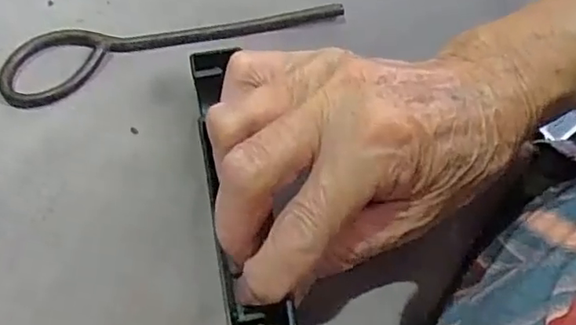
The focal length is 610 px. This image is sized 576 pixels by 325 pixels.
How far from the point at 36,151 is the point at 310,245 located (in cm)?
15.4

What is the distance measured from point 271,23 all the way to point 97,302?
16.3 centimetres

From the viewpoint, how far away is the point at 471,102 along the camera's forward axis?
8.84 inches

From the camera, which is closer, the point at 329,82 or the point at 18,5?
the point at 329,82

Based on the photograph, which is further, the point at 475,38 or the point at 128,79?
the point at 128,79

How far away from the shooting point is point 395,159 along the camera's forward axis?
19.9 cm

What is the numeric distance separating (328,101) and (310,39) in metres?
0.127

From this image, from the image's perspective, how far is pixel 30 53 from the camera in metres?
0.310

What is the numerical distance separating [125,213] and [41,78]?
91mm

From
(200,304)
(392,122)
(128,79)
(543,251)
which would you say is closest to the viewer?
(392,122)

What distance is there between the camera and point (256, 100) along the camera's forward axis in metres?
0.222

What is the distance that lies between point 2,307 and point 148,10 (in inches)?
6.69

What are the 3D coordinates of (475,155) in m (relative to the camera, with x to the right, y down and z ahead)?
(0.068, -0.003, 0.220)

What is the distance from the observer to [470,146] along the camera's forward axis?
218mm

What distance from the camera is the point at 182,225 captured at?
0.258 metres

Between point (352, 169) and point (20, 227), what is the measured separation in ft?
0.517

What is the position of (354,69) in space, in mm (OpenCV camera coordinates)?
(23, -32, 211)

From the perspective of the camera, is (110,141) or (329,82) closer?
(329,82)

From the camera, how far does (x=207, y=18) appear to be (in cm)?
32.4

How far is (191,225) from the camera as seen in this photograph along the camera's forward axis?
10.08 inches

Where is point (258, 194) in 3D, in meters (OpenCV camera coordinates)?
(-0.010, 0.011, 0.204)

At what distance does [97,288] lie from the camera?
253 millimetres

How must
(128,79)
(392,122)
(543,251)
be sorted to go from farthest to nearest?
(128,79) > (543,251) > (392,122)
